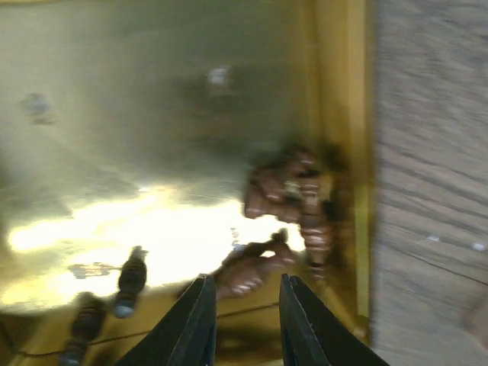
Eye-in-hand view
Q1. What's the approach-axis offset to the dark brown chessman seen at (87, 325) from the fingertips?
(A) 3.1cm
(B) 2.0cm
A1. (A)

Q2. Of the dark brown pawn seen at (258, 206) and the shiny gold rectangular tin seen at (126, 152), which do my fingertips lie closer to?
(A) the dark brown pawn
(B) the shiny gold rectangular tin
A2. (A)

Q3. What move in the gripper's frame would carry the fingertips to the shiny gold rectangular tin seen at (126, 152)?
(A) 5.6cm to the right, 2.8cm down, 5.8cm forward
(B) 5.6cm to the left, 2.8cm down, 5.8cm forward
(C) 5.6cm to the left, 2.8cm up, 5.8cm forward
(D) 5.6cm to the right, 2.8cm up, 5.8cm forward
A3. (C)

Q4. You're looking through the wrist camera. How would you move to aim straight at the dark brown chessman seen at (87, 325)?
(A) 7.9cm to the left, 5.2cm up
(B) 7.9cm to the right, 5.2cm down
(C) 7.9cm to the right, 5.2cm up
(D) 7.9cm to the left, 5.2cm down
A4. (D)

